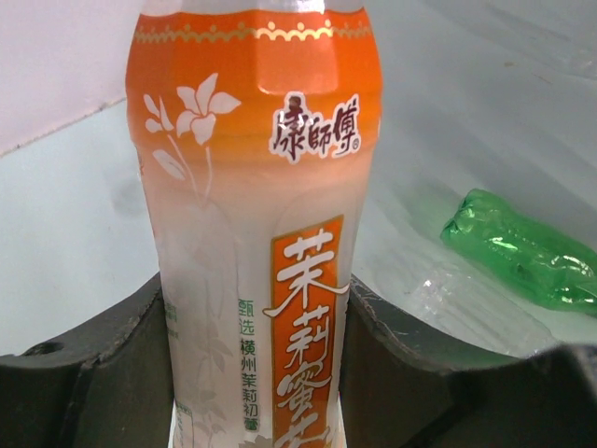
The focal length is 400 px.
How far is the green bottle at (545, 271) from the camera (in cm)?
32.0
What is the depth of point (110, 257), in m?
0.45
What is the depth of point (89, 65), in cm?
57.2
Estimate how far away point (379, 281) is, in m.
0.38
